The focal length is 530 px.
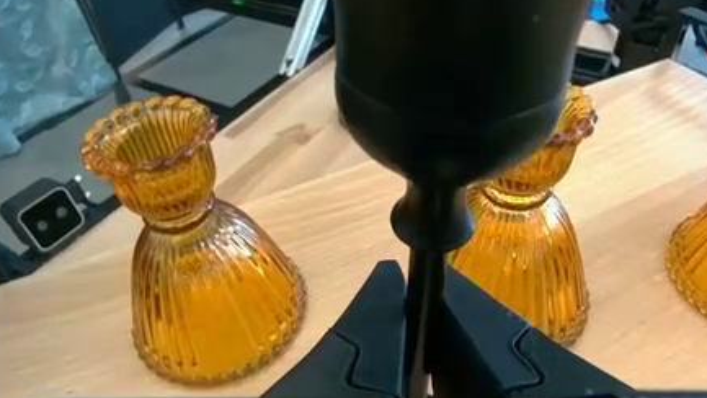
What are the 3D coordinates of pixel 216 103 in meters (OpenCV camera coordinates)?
(-0.579, -0.405, 2.278)

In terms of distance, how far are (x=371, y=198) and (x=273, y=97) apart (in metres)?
0.391

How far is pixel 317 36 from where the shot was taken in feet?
2.255

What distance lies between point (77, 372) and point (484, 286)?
15.5 cm

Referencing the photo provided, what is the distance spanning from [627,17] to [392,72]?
20.87 inches

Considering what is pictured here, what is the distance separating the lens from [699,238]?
21.1cm

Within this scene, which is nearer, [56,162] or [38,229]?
[38,229]

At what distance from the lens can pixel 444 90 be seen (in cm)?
6.7

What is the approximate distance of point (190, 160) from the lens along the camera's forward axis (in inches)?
6.15

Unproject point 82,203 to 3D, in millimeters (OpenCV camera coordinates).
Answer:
(-237, 4, 472)

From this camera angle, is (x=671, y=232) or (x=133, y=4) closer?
(x=671, y=232)

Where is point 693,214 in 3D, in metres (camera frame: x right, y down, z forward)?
(0.146, 0.007, 0.224)

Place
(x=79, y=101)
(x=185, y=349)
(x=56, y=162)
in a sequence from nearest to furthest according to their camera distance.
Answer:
(x=185, y=349) → (x=56, y=162) → (x=79, y=101)

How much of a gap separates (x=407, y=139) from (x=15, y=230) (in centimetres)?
45.4

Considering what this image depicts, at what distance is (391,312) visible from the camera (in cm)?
8.2

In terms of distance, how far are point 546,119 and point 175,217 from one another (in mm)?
129

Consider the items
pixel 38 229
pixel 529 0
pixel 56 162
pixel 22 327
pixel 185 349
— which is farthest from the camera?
pixel 56 162

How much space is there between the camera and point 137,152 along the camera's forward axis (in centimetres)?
15.9

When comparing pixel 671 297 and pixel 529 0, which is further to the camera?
pixel 671 297

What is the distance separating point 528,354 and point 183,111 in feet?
0.437

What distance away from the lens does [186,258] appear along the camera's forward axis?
181 mm

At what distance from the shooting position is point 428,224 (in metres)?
0.082

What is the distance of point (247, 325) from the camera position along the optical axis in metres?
0.192
